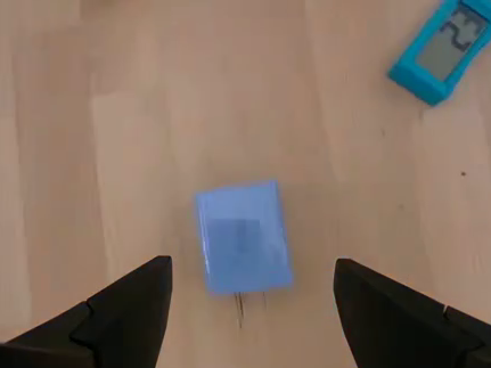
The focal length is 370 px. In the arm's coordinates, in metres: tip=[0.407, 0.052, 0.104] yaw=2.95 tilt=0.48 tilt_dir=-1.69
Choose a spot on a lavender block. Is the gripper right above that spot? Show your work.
Lavender block: at (242, 237)
Where the gripper would land: (245, 266)
Error right in the picture ≈ -0.002 m
Error up in the picture ≈ 0.014 m
Picture right, in the arm's axes = (cos(yaw), sin(yaw)) = (cos(2.95), sin(2.95)) = (-0.982, 0.190)
Picture up, in the arm's axes = (-sin(yaw), cos(yaw)) = (-0.190, -0.982)
Move = error right × picture right + error up × picture up = -0.002 × (-0.982, 0.190) + 0.014 × (-0.190, -0.982) = (-0.001, -0.014) m
New position = tip + move = (0.407, 0.052) + (-0.001, -0.014) = (0.406, 0.038) m
Distance to move = √((-0.001)² + (-0.014)²) = 0.014 m
Lined up (within 0.02 m)? 0.014 < 0.02, so yes
